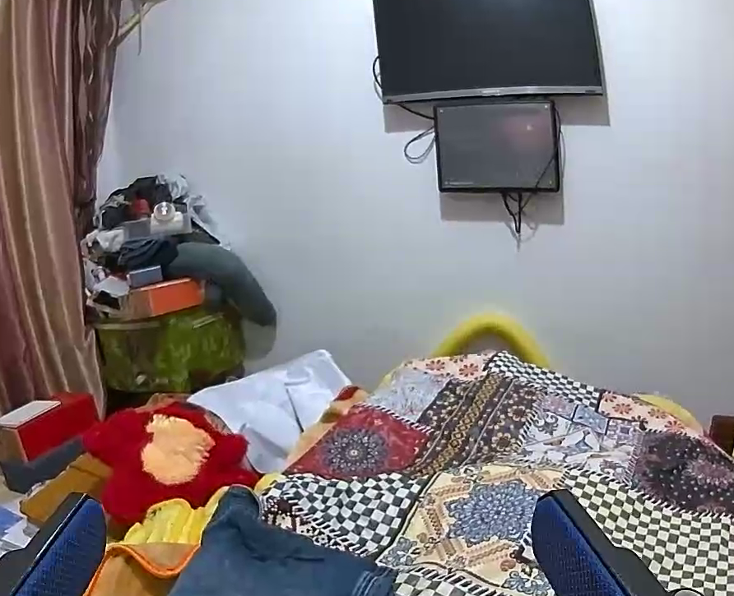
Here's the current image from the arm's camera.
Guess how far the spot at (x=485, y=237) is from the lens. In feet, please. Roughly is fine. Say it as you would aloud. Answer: five feet
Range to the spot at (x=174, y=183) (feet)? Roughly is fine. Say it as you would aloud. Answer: six feet
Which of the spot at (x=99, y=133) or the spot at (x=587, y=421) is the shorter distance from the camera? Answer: the spot at (x=587, y=421)
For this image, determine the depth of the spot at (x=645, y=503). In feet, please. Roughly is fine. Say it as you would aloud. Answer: two feet
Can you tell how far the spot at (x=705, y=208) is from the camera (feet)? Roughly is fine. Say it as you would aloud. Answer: four feet
